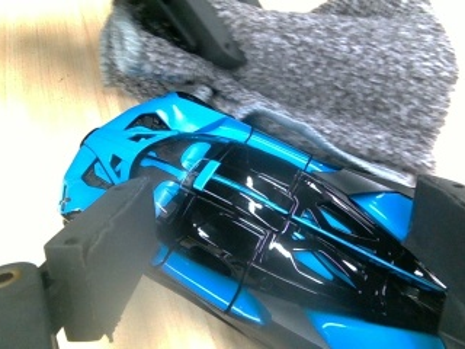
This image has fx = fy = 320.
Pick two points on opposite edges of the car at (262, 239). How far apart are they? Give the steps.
True size ≈ 5.9 cm
Opposite edges: (228, 322), (300, 152)
Apparent size = √((300 - 228)² + (322 - 152)²) = 185 px
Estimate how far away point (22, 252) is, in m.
0.124
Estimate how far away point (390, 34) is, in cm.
12.0
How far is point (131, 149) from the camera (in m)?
0.114
